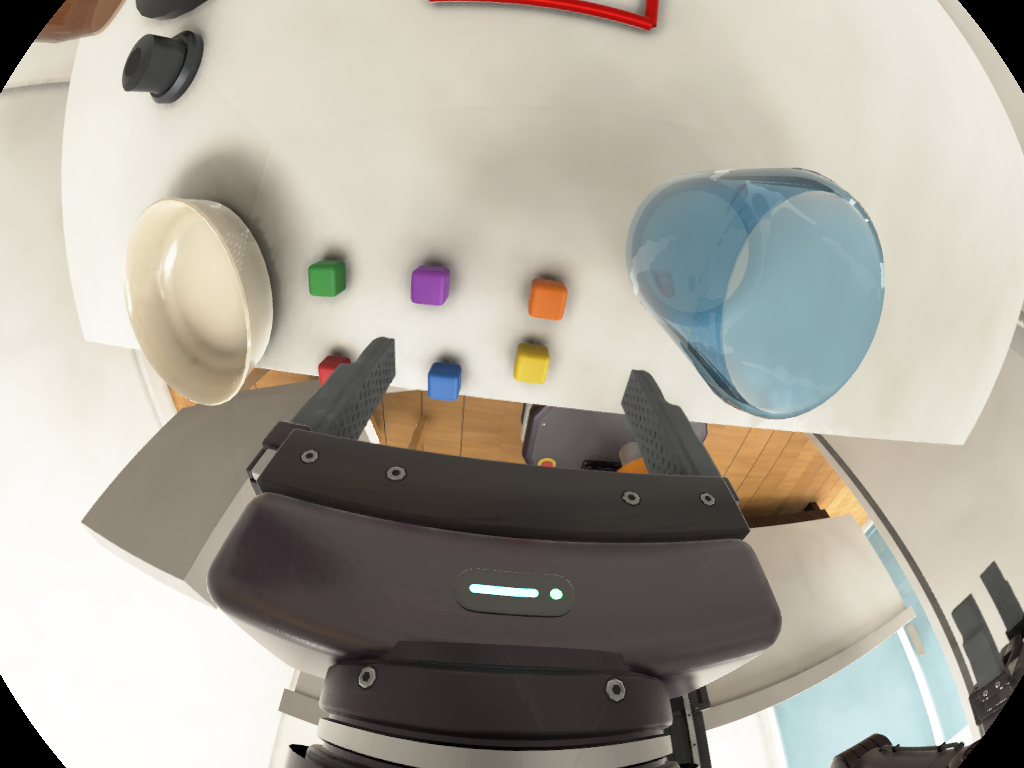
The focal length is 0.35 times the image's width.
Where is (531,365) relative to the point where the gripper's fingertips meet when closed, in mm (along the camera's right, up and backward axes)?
(10, 4, -23)

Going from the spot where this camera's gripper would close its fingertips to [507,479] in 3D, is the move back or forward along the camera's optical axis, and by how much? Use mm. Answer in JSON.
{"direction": "back", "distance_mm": 91}

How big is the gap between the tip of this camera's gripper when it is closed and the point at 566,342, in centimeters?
4.8

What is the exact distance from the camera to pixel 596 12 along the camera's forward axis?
9.9 centimetres

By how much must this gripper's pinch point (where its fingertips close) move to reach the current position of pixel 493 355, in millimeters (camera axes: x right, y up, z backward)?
(-11, 10, -38)

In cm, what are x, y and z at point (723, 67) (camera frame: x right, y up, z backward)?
(11.3, 16.9, -11.0)

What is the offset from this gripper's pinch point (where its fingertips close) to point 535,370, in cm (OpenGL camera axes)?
(1.2, 0.1, -2.5)

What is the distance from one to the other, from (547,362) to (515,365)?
0.68 inches

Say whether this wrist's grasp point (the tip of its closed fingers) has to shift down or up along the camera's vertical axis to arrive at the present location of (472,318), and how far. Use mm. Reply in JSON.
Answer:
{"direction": "up", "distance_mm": 30}

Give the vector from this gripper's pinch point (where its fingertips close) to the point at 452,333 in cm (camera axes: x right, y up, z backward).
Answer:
(-3.3, 2.3, -3.2)

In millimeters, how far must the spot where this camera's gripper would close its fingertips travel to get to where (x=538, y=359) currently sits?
26

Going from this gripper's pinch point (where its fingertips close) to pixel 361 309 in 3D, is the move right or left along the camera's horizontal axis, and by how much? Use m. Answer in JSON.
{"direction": "left", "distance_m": 0.087}

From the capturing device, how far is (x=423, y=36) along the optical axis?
4.39 inches

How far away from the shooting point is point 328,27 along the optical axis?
0.333 feet

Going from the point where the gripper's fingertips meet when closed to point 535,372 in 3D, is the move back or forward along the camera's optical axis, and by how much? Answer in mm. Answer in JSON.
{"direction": "forward", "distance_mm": 25}

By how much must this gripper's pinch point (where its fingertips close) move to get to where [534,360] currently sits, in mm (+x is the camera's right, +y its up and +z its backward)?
(12, 7, -22)

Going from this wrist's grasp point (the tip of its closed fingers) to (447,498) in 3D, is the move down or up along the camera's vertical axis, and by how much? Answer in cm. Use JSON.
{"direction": "down", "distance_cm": 2.8}

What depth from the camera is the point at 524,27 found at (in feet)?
0.36

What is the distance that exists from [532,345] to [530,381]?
0.02 meters

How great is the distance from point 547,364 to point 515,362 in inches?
0.67
